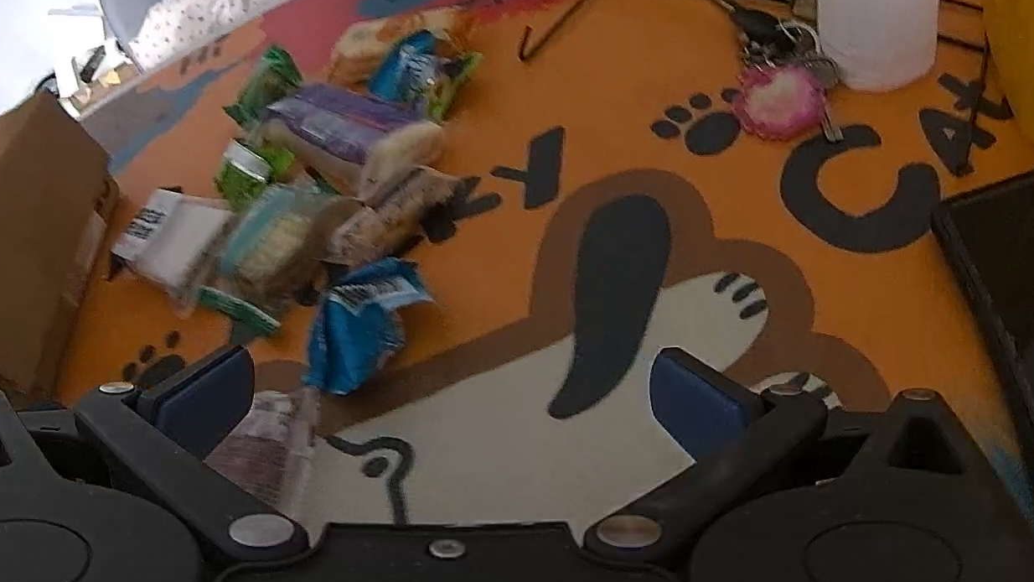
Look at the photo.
Compared with the green packet @ column 272, row 80, the blue packet @ column 356, row 334 is, in distance from the camera, closer.
Along the image's vertical axis, the blue packet @ column 356, row 334 is displaced from the green packet @ column 272, row 80 in this direction: down.
